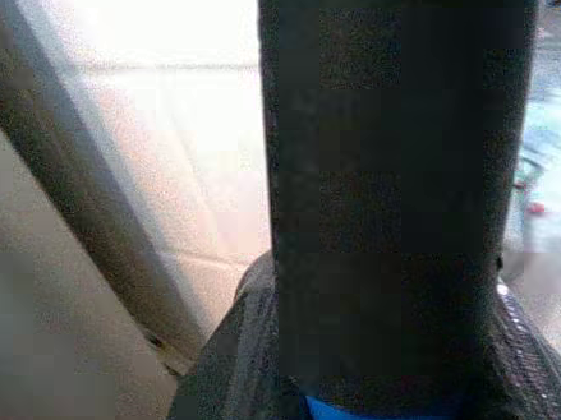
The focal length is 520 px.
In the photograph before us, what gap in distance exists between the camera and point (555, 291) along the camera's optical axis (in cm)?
96.0

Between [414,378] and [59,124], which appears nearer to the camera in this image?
[414,378]

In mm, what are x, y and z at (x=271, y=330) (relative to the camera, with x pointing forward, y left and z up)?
(67, 1, -16)

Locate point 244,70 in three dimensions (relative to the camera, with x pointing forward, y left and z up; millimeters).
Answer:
(379, 26, 101)

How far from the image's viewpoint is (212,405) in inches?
2.34

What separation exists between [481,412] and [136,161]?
50.1 cm

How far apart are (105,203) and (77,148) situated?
7.5cm

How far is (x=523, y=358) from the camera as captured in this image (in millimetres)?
62

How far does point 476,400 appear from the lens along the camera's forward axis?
0.198ft

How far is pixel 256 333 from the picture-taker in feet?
0.219

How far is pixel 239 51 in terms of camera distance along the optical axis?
0.370m

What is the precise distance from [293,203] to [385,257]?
11mm

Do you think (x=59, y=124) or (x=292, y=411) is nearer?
(x=292, y=411)

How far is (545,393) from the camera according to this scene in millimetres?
58

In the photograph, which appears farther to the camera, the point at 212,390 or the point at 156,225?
the point at 156,225

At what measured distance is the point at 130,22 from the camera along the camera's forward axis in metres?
0.407

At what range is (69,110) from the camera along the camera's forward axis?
524 mm

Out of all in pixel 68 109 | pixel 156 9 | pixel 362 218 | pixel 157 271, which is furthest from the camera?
pixel 157 271

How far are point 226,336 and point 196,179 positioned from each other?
43.4 cm

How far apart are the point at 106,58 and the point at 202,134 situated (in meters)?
0.102

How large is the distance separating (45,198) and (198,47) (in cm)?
19.2

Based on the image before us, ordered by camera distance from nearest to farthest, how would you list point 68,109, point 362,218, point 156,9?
point 362,218 → point 156,9 → point 68,109

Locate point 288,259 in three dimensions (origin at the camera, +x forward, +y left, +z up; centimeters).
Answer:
(5.8, -0.1, -0.6)
